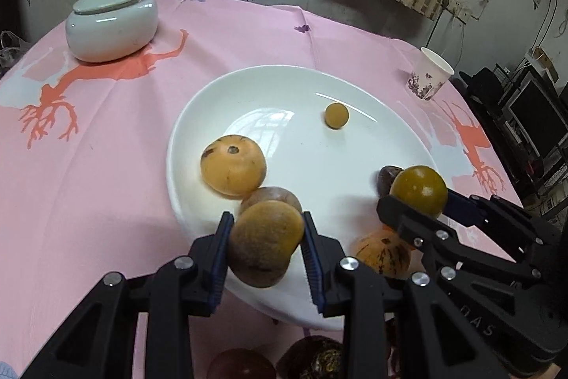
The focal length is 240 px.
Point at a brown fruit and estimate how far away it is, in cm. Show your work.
Position in the image: (233, 162)
Edges: (204, 180), (261, 152)
Span in pixels = √((261 − 204)² + (180 − 152)²) = 64 px
Physical span ≈ 4.4 cm
Distance = focal length × physical span / span in pixels = 240 × 4.4 / 64 = 16.5 cm
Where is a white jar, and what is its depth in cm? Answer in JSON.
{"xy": [113, 20], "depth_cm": 21.2}
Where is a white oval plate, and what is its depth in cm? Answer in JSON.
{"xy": [275, 105], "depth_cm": 24.7}
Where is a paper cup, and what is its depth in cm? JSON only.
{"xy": [432, 70], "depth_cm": 30.6}
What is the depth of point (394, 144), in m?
0.250
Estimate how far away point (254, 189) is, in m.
0.159
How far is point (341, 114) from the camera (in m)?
0.242
